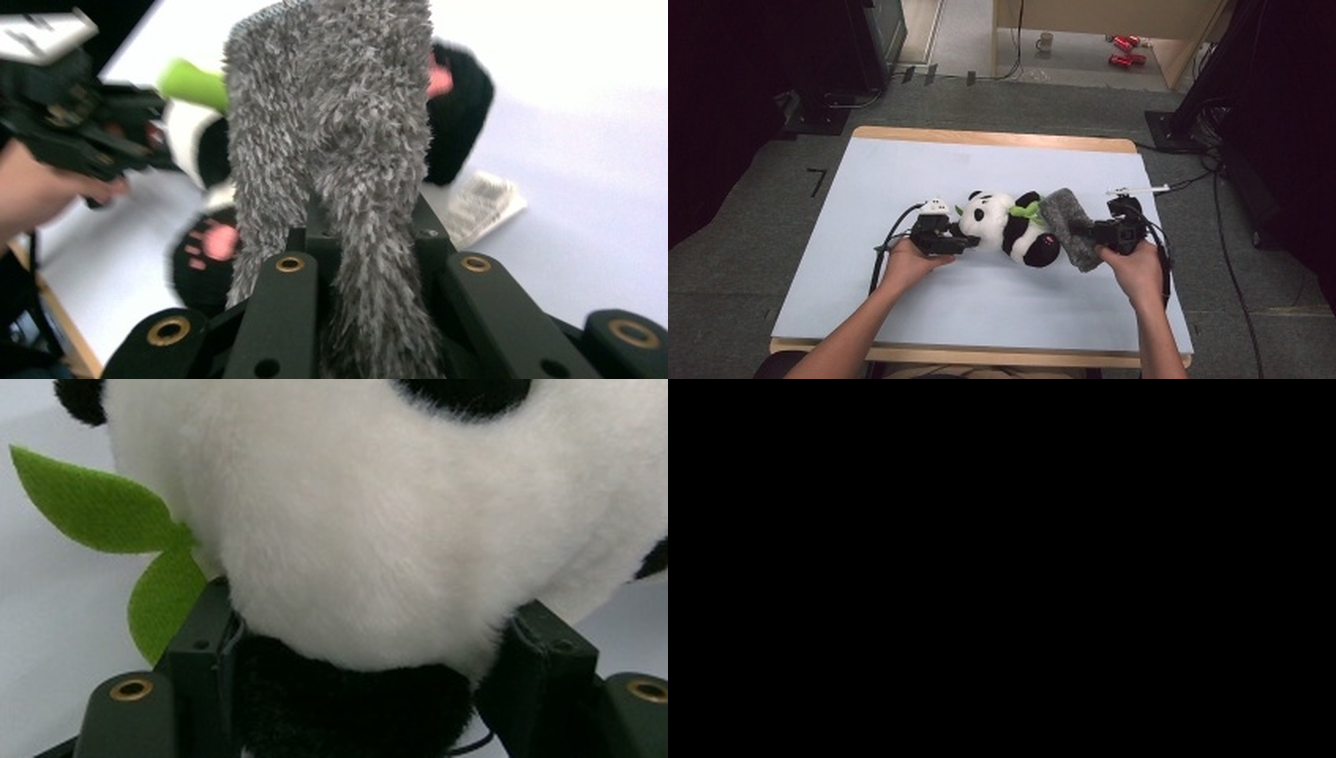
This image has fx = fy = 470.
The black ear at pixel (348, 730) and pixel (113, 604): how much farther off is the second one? 65 mm
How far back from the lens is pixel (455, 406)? 93 mm
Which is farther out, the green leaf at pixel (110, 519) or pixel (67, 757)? The green leaf at pixel (110, 519)
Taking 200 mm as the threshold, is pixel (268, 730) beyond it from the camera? No
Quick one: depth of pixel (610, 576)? 95 mm
